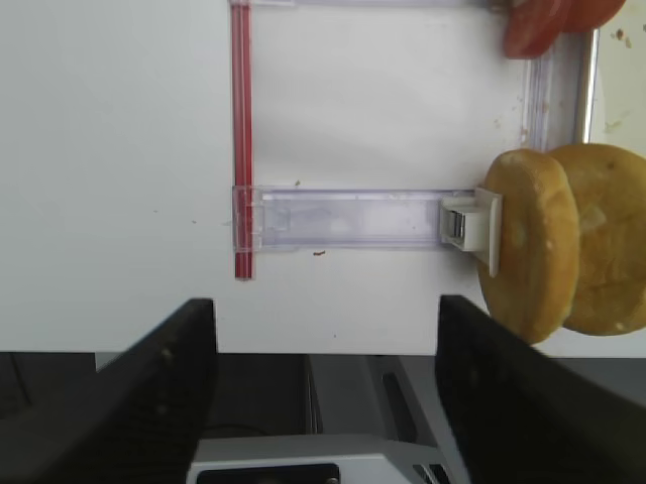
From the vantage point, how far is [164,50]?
0.896 ft

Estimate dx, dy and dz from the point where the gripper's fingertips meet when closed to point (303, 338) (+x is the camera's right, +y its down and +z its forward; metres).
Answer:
(-0.014, 0.046, 0.183)

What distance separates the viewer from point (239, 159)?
0.28 m

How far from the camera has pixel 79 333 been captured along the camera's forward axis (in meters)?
0.30

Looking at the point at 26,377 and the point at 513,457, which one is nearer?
the point at 513,457

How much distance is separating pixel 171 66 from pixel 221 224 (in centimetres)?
9.2

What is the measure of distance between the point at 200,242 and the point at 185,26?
0.12m

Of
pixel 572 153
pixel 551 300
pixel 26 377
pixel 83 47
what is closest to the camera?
pixel 551 300

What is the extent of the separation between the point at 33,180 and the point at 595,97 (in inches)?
12.66

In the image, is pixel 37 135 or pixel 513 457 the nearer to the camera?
pixel 513 457

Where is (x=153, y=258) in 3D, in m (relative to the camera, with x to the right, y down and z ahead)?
(-0.101, 0.024, 0.293)

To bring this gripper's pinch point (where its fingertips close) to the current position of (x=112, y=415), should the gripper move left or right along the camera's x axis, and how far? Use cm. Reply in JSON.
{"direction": "left", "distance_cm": 3.0}

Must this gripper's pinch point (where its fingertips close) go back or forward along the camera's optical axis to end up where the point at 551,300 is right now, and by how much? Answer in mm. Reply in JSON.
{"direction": "forward", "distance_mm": 80}

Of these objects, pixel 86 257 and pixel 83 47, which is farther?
pixel 86 257

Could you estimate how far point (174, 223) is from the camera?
0.950 feet

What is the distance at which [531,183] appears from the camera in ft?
0.70

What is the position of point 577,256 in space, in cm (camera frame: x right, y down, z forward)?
(10.1, 1.5, 19.8)

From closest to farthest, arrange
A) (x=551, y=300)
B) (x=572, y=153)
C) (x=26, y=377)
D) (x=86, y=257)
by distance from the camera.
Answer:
(x=551, y=300), (x=572, y=153), (x=86, y=257), (x=26, y=377)

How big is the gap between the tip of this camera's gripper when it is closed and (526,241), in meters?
0.13

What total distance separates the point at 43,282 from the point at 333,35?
0.22 metres

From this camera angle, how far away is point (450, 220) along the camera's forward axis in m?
0.27

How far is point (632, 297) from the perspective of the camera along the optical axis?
220 millimetres

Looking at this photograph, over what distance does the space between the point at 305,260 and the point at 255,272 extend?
1.20 inches

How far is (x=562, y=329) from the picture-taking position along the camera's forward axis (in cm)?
30.8

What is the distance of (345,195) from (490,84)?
0.10 m

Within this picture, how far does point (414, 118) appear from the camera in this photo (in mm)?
282

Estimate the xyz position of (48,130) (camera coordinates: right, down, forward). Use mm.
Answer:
(-154, -49, 279)
